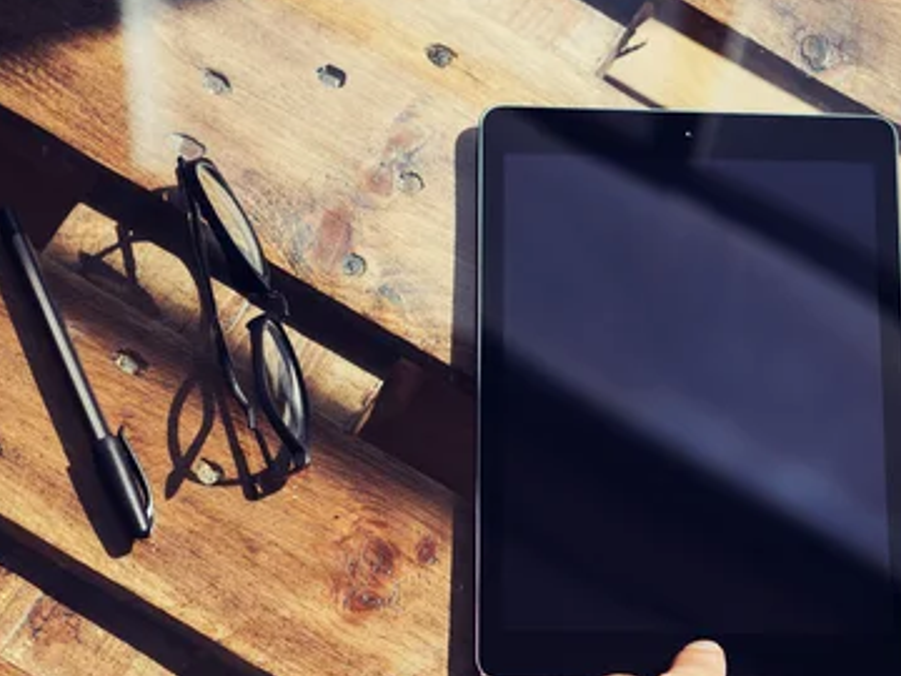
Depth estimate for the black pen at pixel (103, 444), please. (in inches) 26.4 in
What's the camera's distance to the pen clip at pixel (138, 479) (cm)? 67.7 cm
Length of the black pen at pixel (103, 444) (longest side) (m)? 0.139 m
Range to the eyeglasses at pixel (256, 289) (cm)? 70.1 cm
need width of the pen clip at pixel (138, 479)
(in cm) 0.4 cm
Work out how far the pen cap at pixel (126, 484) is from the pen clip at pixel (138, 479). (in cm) 0.8 cm
